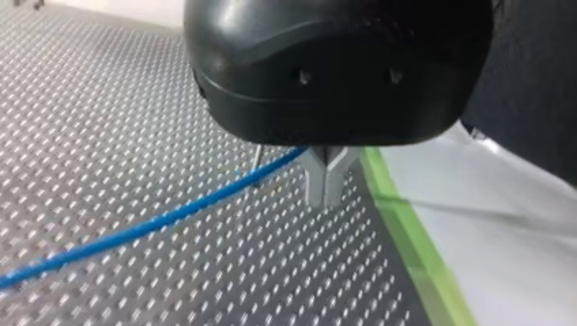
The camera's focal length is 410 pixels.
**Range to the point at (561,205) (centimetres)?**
The z-distance from the camera to the point at (561,205) is 63.6 cm.

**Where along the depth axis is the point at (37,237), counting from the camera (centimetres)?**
The point at (37,237) sits 33.4 cm from the camera.

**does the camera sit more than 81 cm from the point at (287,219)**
no

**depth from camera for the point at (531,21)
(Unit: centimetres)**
The depth of the point at (531,21) is 75.2 cm.

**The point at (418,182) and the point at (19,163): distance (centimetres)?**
The Euclidean distance from the point at (418,182) to the point at (19,163) measures 47.2 cm.

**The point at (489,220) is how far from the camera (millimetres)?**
The point at (489,220) is at a depth of 544 mm.

